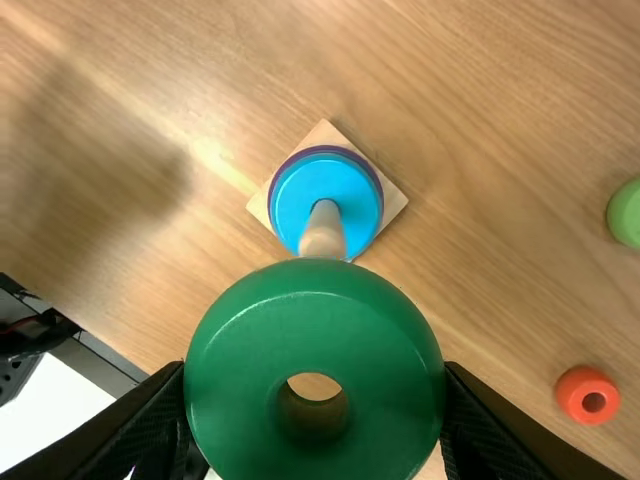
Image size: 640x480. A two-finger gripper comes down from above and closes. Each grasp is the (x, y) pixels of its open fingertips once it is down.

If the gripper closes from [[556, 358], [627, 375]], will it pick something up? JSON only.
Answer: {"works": false, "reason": "slips"}

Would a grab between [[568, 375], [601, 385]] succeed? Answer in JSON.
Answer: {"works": false, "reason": "too_narrow"}

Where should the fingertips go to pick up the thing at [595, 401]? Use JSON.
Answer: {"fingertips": [[550, 415], [612, 363]]}

